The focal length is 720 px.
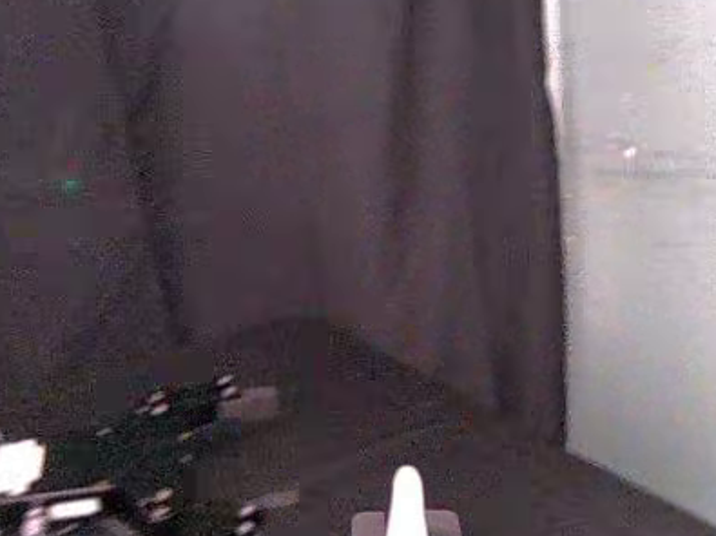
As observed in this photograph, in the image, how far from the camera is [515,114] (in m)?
0.84

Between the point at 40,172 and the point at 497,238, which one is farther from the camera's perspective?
the point at 497,238

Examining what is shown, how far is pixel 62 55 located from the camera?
71.5cm

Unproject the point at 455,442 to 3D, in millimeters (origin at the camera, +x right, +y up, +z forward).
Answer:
(80, -143, 583)

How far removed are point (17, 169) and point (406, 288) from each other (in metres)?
0.47

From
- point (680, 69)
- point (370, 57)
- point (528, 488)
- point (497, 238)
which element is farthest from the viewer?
point (497, 238)

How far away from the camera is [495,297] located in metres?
0.91

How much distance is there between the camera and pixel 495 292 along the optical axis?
0.91 metres

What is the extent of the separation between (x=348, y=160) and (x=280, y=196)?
9.3cm

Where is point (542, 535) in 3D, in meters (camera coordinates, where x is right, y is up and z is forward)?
(0.120, -0.173, 0.462)

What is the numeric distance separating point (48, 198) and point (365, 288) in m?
0.39

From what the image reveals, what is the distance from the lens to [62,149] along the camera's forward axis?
0.74m

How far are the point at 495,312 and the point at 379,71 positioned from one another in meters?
0.34

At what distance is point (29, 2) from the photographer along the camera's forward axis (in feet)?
2.27

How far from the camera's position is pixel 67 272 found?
779 millimetres

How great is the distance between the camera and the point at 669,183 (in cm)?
75.9

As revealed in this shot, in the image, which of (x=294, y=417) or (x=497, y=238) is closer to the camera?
(x=294, y=417)

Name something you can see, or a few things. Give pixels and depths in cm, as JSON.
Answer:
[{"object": "black curtain", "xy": [303, 67], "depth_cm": 80.7}]
